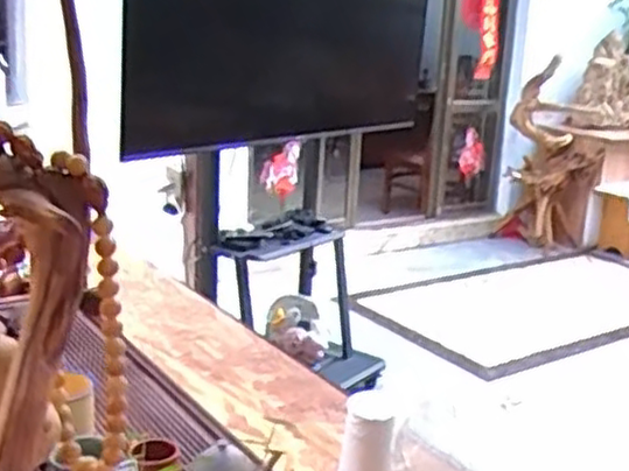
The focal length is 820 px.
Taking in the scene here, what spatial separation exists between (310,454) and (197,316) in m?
0.618

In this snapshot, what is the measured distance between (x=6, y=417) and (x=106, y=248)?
114 mm

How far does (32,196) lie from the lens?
0.483m

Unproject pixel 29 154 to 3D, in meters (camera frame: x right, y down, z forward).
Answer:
(-0.167, -0.048, 0.491)

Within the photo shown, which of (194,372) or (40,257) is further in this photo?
(194,372)

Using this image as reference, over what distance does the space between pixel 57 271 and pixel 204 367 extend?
1045 millimetres

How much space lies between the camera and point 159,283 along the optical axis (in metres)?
1.890

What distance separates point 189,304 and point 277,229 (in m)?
0.996

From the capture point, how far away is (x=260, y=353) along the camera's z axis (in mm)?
1510

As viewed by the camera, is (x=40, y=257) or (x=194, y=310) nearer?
(x=40, y=257)

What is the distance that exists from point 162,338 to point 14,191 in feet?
3.657

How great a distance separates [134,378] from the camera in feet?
4.182

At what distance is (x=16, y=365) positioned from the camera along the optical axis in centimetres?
45.8

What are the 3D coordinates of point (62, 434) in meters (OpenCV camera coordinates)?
(-0.166, 0.131, 0.552)

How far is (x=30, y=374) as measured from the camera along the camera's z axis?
444mm

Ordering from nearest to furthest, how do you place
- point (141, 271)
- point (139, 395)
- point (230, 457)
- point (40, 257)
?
point (40, 257) < point (230, 457) < point (139, 395) < point (141, 271)

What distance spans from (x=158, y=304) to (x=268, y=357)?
1.371 feet

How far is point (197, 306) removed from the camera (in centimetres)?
178.5

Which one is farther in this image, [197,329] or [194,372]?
[197,329]

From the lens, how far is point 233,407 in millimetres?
1341

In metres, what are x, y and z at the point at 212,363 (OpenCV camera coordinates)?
(-0.184, 0.232, 1.502)

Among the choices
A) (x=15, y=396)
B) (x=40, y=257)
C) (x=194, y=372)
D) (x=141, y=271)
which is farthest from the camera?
(x=141, y=271)

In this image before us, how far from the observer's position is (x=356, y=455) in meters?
1.039
